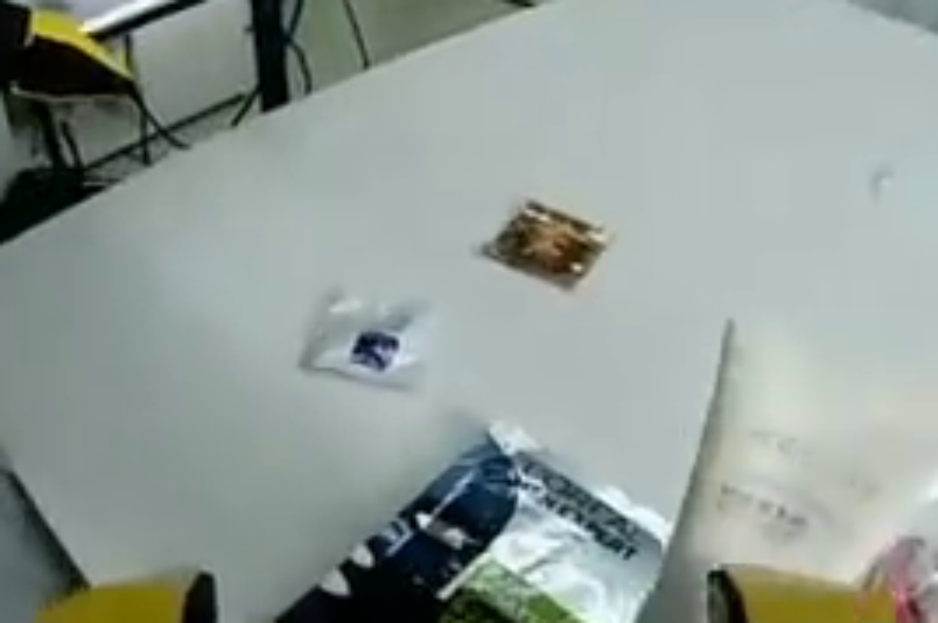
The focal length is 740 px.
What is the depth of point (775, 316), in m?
0.411
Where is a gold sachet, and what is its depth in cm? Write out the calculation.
Location: (547, 243)
Edges: (500, 225), (591, 261)
Size in pixels = √((591 - 500)² + (261 - 225)²) = 98 px
True size ≈ 6.3 cm
Distance from the camera = focal length × true size / size in pixels = 740 × 6.3 / 98 = 47.6 cm
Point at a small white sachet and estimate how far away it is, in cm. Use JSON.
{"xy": [365, 344], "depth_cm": 38.5}
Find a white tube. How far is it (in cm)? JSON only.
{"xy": [757, 502], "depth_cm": 14.7}
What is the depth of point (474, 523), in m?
0.297
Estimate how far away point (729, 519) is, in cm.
15.3
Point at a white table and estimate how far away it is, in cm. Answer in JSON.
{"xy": [897, 152], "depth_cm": 59.0}
